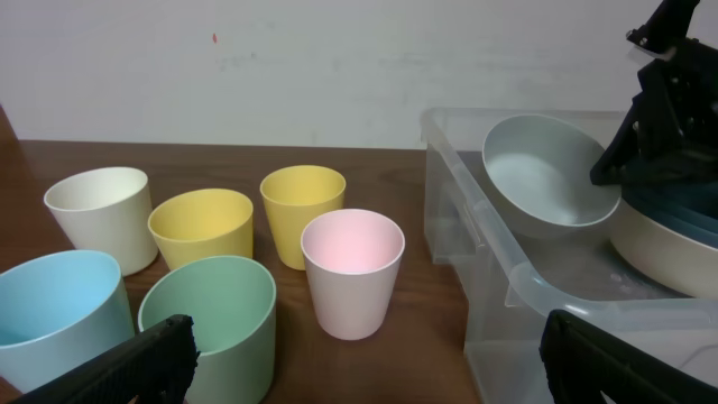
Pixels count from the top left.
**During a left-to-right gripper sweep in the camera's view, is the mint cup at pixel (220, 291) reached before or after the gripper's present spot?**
Before

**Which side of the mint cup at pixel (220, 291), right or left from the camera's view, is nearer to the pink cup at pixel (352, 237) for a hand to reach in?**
Right

